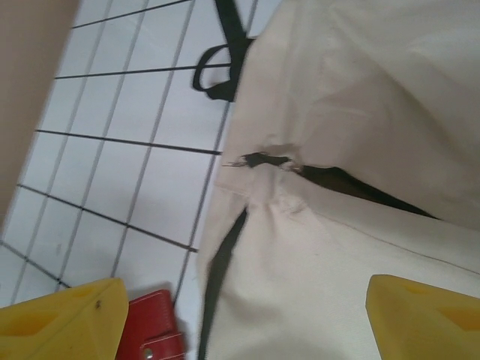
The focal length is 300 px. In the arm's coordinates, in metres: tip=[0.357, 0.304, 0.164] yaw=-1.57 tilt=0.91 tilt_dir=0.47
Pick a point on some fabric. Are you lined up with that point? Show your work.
Fabric: pixel (338, 247)
Spot straight below the gripper: (338, 285)
Error right in the image ≈ 0.005 m
Error up in the image ≈ 0.024 m
Image right, in the arm's axes = (cos(yaw), sin(yaw)) = (cos(-1.57), sin(-1.57)) = (0.001, -1.000)
Image up, in the arm's axes = (-sin(yaw), cos(yaw)) = (1.000, 0.001)
Move = error right × image right + error up × image up = 0.005 × (0.001, -1.000) + 0.024 × (1.000, 0.001) = (0.024, -0.005) m
Goal = tip + move = (0.357, 0.304) + (0.024, -0.005) = (0.381, 0.299) m
Length of the move = √(0.024² + (-0.005)²) = 0.025 m
Lined up (within 0.02 m)? 0.025 ≥ 0.02, so no
